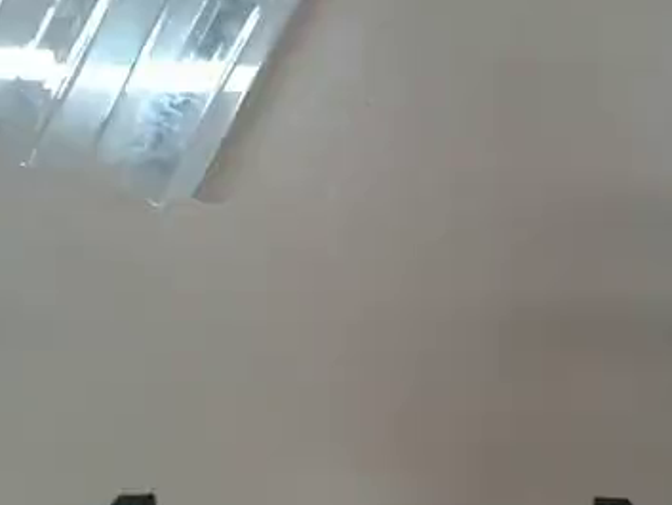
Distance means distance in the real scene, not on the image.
direct distance point (54, 168)–point (315, 504) - 37 centimetres
estimated depth of point (98, 141) - 63 centimetres
point (98, 141) / point (261, 29) distance - 16 centimetres
point (265, 393) z-depth - 67 centimetres
point (151, 73) range from camera - 62 centimetres
